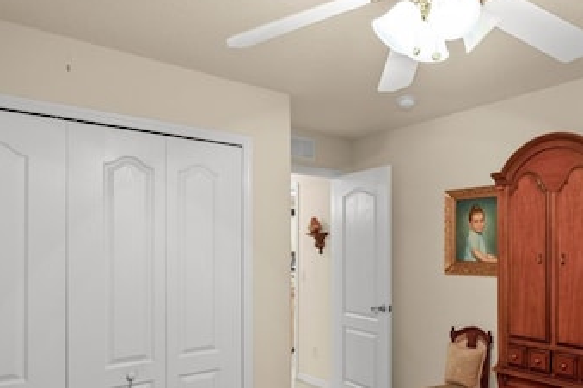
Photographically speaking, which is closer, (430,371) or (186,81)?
(186,81)

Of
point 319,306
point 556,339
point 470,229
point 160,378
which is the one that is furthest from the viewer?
point 319,306

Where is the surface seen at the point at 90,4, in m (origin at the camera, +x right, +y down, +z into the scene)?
(-0.87, -0.84, 2.50)

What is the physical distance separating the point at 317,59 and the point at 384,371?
259 centimetres

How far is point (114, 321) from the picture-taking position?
115 inches

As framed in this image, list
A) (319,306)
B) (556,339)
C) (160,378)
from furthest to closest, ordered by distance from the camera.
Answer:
(319,306) → (160,378) → (556,339)

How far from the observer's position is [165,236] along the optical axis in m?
3.11

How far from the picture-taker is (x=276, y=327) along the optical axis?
11.2 ft

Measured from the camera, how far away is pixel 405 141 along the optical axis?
4.34m

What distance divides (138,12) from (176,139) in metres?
0.84

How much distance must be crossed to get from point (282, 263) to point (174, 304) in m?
0.78

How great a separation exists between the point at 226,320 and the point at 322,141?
84.3 inches

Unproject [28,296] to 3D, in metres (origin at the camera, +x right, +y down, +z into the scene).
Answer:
(-1.28, 0.53, 2.71)

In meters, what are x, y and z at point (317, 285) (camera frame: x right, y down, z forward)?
(0.31, 1.03, 5.46)

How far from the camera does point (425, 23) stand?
4.78 feet

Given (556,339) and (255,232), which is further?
(255,232)

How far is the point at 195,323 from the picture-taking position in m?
3.15

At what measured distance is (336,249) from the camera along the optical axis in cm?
472

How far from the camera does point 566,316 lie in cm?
244

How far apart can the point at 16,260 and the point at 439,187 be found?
2887 millimetres

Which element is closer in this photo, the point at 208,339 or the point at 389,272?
the point at 208,339

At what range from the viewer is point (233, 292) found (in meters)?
3.30

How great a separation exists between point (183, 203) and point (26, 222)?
2.61 feet
